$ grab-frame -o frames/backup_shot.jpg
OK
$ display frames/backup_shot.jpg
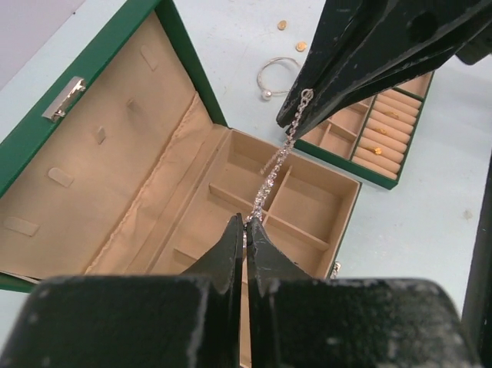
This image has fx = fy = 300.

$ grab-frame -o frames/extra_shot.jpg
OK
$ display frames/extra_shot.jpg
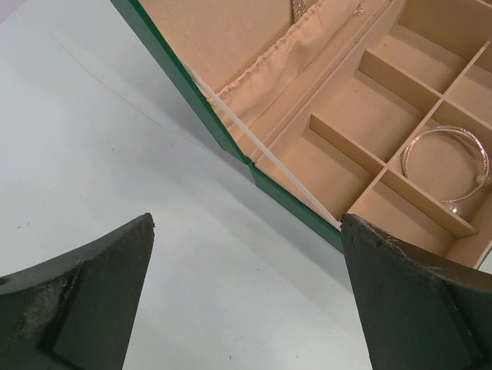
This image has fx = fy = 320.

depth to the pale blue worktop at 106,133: 13.7 in
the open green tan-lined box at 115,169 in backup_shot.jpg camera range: 10.1 in
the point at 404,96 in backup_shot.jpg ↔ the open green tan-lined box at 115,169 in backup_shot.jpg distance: 15.9 in
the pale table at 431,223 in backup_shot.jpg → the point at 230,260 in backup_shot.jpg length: 15.3 in
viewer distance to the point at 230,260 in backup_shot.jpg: 3.5 in
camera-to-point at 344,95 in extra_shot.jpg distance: 12.2 in
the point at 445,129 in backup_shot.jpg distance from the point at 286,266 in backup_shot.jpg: 18.4 in
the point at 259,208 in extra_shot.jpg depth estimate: 11.9 in
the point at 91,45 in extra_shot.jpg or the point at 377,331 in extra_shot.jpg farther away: The point at 91,45 in extra_shot.jpg
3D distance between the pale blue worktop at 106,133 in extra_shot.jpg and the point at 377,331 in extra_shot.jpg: 12.8 in
